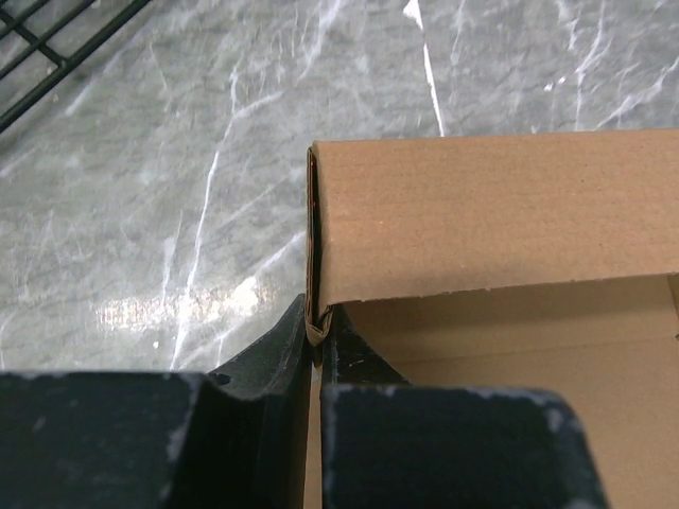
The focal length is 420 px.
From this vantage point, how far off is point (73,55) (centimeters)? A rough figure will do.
It's roughly 20 centimeters from the lens.
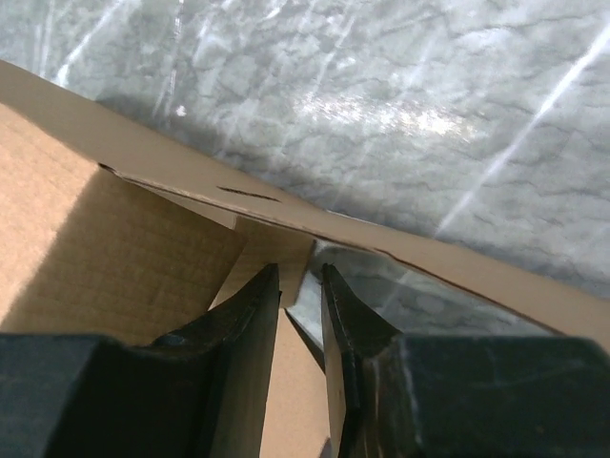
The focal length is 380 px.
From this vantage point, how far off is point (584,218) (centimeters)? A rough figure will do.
It's roughly 11 centimeters from the lens.
